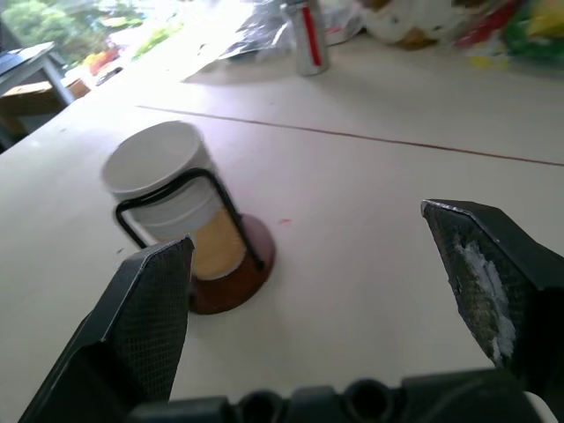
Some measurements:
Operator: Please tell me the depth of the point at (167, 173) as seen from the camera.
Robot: 8.9 inches.
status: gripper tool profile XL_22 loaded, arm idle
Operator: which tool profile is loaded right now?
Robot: the loaded tool profile is XL_22.
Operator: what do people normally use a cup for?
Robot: holding drinks
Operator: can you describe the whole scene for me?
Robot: a black gripper is reaching over a pale tabletop with a thin dark seam running across it. on the left there's a white and tan cup sitting in a brown-based holder with a black wire handle. towards the back there's a silver and red cylinder and some plastic bags, with greenery off in the top left corner.
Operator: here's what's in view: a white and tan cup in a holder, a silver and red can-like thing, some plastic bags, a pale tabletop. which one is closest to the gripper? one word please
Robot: cup
